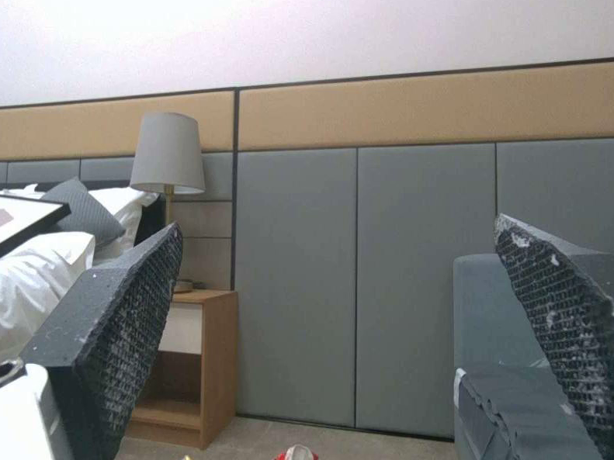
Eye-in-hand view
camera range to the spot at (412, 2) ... 1.58 m.
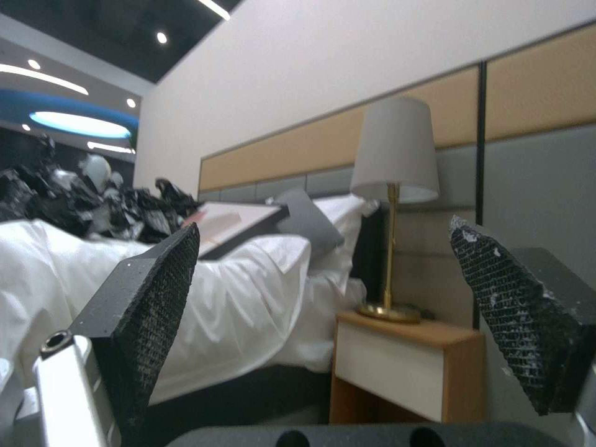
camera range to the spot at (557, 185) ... 0.84 m.
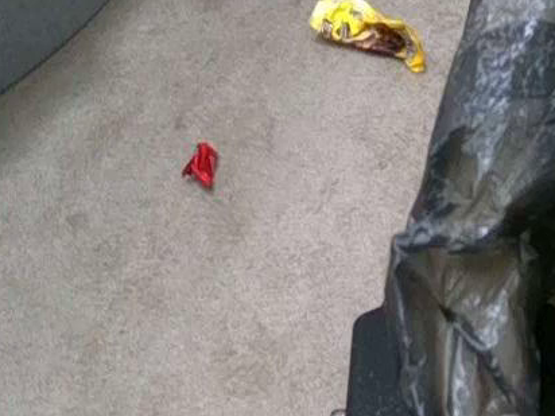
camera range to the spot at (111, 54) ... 0.95 m.
